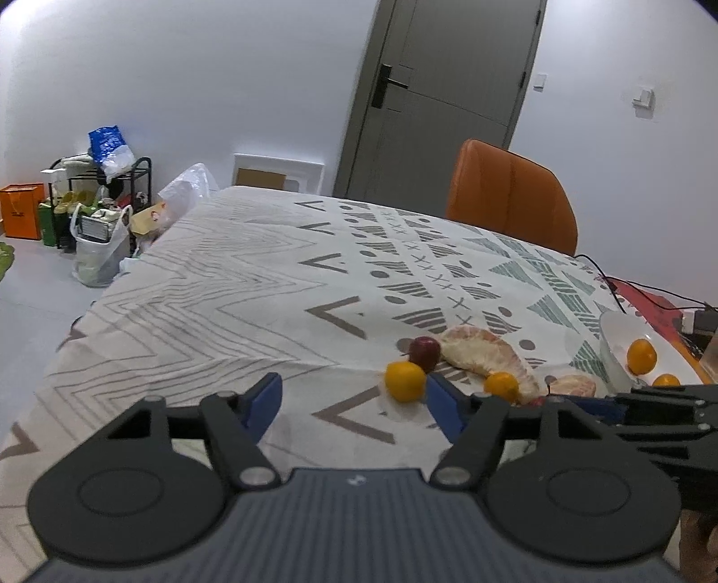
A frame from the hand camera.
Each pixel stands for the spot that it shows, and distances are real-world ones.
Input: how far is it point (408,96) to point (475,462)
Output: I'd say 67.7 inches.
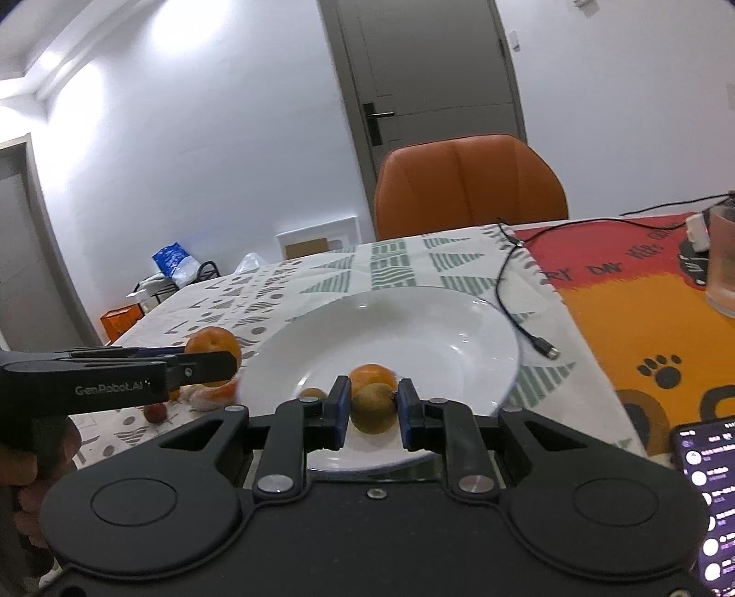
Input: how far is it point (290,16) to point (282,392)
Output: I'd say 75.7 inches.
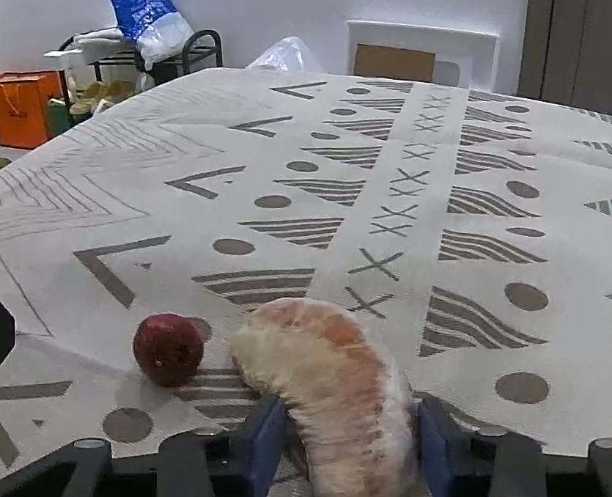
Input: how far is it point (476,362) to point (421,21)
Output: I'd say 60.6 inches.
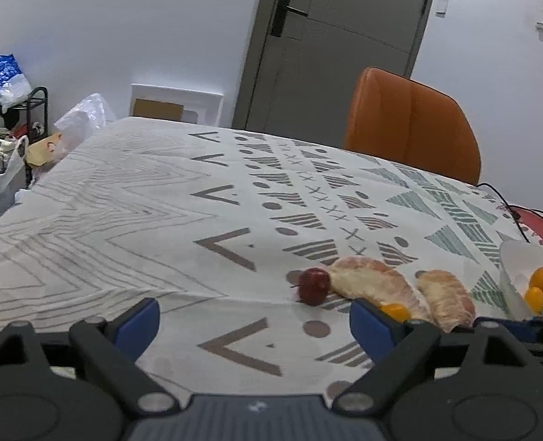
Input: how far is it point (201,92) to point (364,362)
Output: I'd say 62.2 inches.
